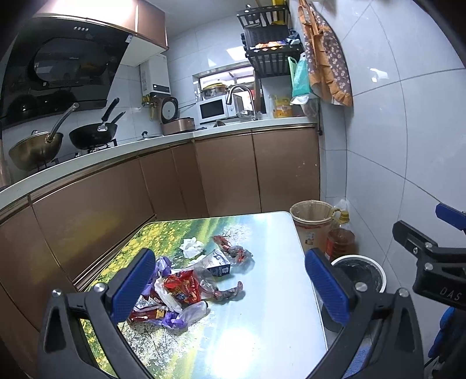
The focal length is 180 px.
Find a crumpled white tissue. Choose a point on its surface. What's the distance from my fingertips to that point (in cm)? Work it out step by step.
Where the fingertips would meet: pixel (230, 243), depth ≈ 13.1 cm
Crumpled white tissue: pixel (192, 246), depth ≈ 46.5 cm
Forward = object depth − fingertip depth = 46.5 − 13.1 = 33.4 cm
Right of the fingertips ≈ -10.3 cm
Down from the fingertips ≈ 10.1 cm
Straight-line distance = √(forward² + right² + down²) = √(33.4² + (-10.3)² + 10.1²) = 36.4 cm
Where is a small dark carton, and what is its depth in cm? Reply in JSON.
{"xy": [220, 262], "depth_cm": 37.8}
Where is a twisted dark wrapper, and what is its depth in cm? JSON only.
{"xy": [230, 293], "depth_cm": 31.1}
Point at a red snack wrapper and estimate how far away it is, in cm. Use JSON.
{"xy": [182, 289], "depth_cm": 29.4}
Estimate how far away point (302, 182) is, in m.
1.211
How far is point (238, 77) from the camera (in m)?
1.693
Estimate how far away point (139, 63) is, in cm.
119.5
